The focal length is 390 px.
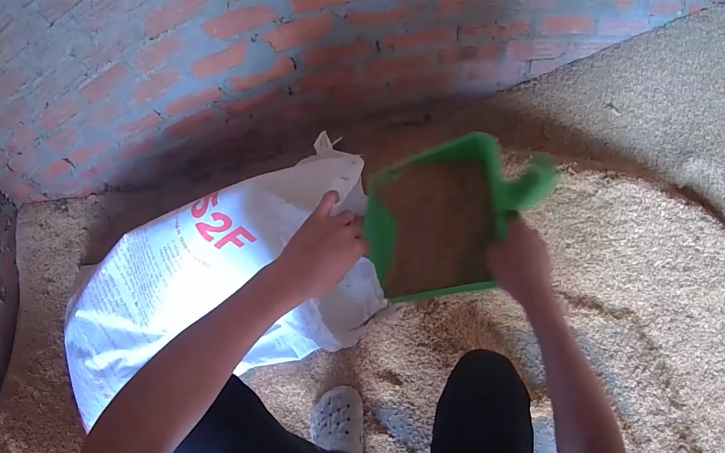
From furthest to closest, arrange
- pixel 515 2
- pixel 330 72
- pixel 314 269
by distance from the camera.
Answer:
pixel 330 72 > pixel 515 2 > pixel 314 269

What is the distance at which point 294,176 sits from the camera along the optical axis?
56.3 centimetres

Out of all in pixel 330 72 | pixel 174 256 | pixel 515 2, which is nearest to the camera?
pixel 174 256

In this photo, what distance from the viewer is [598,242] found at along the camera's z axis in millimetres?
797

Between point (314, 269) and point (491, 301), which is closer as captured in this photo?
point (314, 269)

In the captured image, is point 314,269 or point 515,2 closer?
point 314,269

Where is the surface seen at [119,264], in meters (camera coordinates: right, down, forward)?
(-0.523, 0.069, 0.714)

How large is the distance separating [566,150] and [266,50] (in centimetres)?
78.3

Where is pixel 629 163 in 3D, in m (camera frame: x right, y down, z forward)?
(0.699, -0.190, 0.831)

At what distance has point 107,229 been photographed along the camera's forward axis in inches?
45.70

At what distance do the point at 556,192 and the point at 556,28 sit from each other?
0.44 m

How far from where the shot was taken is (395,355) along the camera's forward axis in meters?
0.80

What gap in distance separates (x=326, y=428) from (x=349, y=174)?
51.6 cm

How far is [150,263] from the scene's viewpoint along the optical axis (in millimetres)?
672

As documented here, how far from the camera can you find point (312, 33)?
0.79 meters

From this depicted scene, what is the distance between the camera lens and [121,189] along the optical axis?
1184 millimetres

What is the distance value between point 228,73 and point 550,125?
838mm

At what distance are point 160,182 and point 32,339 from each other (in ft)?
2.38

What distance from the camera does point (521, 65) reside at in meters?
0.95

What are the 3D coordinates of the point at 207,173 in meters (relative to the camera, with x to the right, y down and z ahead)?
(-0.511, -0.187, 1.212)

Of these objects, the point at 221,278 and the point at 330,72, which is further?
the point at 330,72

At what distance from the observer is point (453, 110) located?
1087mm

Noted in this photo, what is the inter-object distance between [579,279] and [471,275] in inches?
15.93
